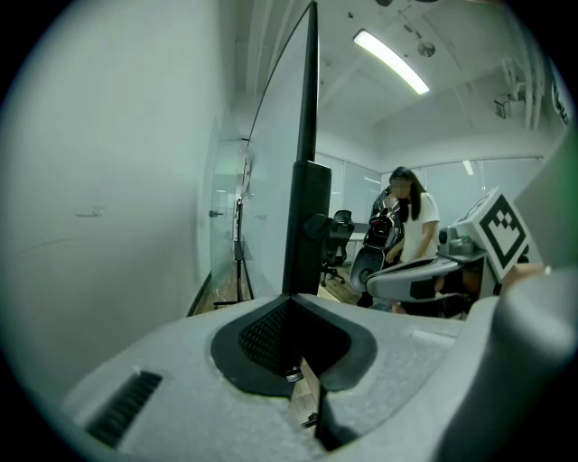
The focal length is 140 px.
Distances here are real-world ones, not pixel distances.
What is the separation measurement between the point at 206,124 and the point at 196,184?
0.67 metres

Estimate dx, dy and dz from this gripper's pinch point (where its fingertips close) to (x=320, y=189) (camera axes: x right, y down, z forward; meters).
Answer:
(0.019, -0.090, 0.008)

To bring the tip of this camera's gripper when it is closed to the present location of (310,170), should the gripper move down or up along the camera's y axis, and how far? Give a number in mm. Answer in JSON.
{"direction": "up", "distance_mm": 107}

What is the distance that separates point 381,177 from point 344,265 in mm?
2469

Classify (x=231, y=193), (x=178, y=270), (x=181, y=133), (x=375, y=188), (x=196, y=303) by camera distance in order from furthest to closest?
1. (x=375, y=188)
2. (x=231, y=193)
3. (x=196, y=303)
4. (x=178, y=270)
5. (x=181, y=133)

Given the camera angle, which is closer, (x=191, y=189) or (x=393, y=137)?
(x=191, y=189)

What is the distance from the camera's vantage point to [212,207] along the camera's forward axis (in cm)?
141.1

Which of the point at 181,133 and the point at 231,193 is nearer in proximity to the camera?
the point at 181,133

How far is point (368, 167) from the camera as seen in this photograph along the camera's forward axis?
9.516 ft

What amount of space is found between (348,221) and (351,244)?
37.09 inches

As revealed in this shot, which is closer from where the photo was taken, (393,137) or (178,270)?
(178,270)

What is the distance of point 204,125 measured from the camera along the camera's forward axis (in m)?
1.06

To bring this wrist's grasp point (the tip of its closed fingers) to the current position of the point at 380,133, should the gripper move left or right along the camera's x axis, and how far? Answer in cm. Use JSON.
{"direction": "right", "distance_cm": 239.5}

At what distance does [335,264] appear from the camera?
2074 millimetres

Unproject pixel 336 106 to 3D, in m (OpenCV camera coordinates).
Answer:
(1.056, -2.830, 2.387)

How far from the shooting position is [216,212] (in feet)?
4.89

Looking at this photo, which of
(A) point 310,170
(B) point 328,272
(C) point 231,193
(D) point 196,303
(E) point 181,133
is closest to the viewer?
(A) point 310,170

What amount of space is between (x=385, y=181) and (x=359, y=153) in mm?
975

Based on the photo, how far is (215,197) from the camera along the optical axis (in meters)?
1.45

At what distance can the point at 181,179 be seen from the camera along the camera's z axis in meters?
0.89

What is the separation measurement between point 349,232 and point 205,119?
236.2 cm

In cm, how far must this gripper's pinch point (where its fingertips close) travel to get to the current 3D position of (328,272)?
250.7

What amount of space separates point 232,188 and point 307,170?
6.825 ft

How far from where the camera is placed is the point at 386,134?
2.61m

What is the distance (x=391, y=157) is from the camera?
2.65 metres

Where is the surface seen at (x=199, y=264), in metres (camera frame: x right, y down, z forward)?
(-1.112, 0.433, 1.462)

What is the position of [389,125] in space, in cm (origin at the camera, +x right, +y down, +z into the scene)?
(250.0, -261.4, 246.8)
